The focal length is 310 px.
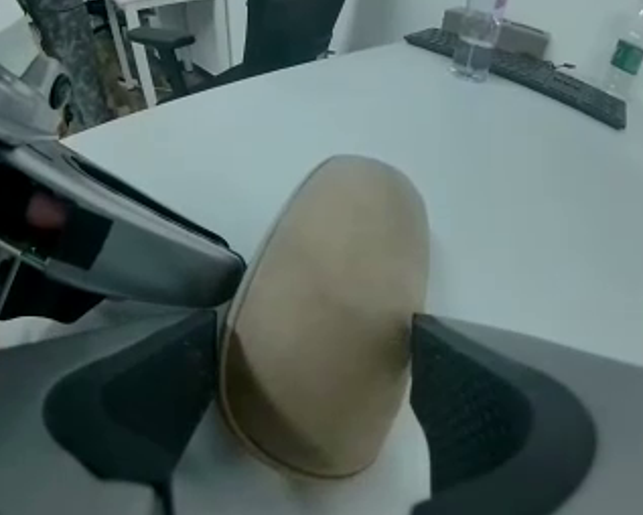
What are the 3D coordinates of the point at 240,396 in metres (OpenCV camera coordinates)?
(-0.025, 0.044, 0.096)

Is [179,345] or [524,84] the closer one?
[179,345]

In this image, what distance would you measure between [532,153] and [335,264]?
318 mm

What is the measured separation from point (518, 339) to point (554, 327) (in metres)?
0.15

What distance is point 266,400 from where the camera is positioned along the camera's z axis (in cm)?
9.5

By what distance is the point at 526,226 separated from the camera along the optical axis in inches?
9.03

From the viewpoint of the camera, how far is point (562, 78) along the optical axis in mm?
413

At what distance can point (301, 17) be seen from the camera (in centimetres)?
60.9

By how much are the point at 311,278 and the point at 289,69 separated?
1.307 ft

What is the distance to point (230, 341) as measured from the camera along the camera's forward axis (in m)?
0.10

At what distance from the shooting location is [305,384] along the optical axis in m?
0.10

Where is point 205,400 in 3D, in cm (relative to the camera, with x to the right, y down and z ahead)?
(-3.6, 4.7, 9.6)

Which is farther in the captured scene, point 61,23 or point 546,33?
point 61,23

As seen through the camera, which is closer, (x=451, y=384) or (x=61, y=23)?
(x=451, y=384)

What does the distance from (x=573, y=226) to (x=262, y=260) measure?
0.27m

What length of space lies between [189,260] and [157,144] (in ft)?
0.71

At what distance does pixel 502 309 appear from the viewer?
18.8cm

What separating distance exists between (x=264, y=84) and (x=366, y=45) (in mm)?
742

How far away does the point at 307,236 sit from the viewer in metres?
0.11

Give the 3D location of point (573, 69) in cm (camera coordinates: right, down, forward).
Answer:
(55.3, -36.0, 46.5)

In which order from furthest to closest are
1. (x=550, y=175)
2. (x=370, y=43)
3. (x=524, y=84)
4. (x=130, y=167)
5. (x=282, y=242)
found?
(x=370, y=43) → (x=524, y=84) → (x=550, y=175) → (x=130, y=167) → (x=282, y=242)

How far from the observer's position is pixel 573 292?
19.3cm

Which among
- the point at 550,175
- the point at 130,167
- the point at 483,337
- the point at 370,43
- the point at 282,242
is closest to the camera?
the point at 483,337
